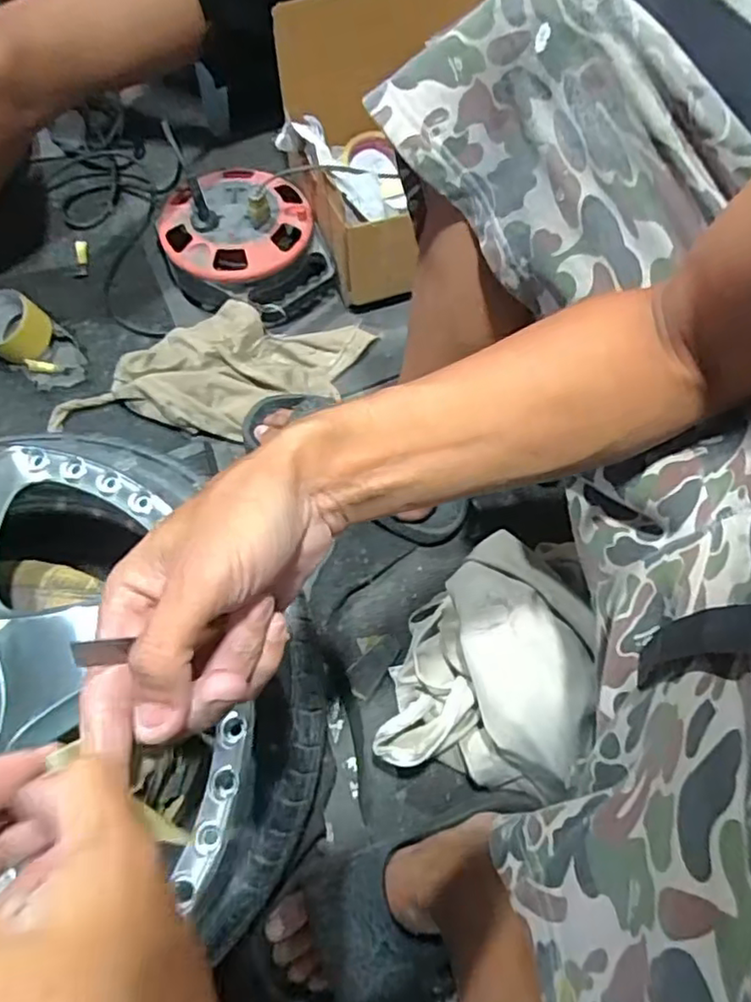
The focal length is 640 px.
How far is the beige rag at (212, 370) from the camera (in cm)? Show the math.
Opposite edges: (48, 429), (376, 336)
True span: about 43.6 cm
Span in the image = sqrt((376 - 48)^2 + (429 - 336)^2) = 341 px
Depth = focal length * true span / span in the image = 640 * 43.6 / 341 = 81.8 cm
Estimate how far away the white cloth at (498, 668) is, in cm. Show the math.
Opposite edges: (553, 547), (491, 791)
True span: about 24.9 cm
Span in the image = sqrt((553 - 491)^2 + (791 - 547)^2) = 252 px
Depth = focal length * true span / span in the image = 640 * 24.9 / 252 = 63.2 cm
